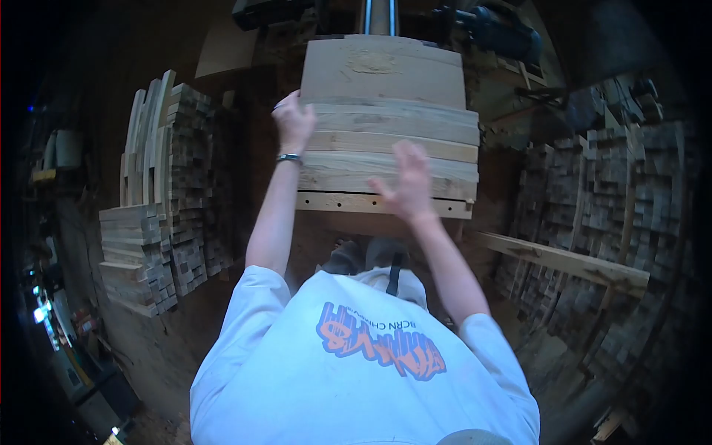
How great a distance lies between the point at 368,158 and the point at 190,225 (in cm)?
86.8

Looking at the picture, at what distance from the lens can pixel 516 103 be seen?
119.5 cm

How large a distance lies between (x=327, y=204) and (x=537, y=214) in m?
1.087

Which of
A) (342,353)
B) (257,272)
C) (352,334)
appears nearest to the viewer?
(342,353)

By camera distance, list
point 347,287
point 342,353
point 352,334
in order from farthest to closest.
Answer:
point 347,287, point 352,334, point 342,353

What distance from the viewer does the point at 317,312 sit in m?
0.291

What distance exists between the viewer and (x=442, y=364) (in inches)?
9.70

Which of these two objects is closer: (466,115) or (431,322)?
(431,322)

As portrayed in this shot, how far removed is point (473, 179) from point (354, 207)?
29.5 cm

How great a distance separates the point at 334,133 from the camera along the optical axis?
0.490 m

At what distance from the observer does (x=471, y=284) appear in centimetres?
38.1

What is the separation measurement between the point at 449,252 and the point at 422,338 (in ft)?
0.573

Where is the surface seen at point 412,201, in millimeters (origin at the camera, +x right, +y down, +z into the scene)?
(98, -44, 423)

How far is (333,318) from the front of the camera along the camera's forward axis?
28.7 centimetres

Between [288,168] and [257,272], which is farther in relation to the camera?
[288,168]

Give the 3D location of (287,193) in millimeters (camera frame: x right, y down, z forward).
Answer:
(-124, -54, 370)

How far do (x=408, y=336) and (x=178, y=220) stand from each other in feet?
3.107

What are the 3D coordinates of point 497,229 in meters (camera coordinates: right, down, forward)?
(0.845, 0.025, 1.234)

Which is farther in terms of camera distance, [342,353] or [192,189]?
[192,189]

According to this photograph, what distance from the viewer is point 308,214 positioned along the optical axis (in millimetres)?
1284

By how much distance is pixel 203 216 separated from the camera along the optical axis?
3.051 ft

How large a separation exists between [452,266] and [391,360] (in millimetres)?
227

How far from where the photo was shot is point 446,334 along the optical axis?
0.331 meters
